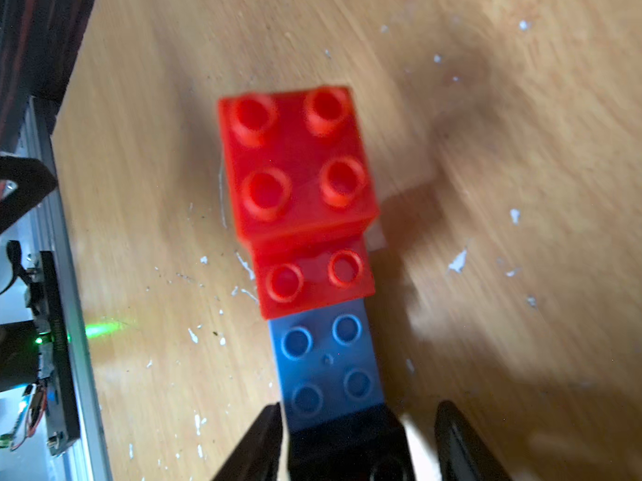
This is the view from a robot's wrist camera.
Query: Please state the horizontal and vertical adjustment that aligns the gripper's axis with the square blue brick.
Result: 0.7 cm left, then 1.6 cm up
